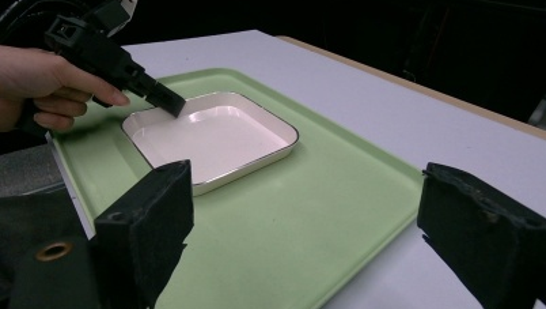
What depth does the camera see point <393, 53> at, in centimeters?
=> ~174.5 centimeters
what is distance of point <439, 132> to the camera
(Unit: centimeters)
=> ~38.9 centimeters
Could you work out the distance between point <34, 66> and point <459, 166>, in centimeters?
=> ~42.8 centimeters
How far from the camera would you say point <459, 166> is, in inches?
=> ~12.9 inches
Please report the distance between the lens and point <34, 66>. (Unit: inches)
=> ~9.8 inches
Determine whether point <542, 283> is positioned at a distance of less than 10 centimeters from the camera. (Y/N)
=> Y
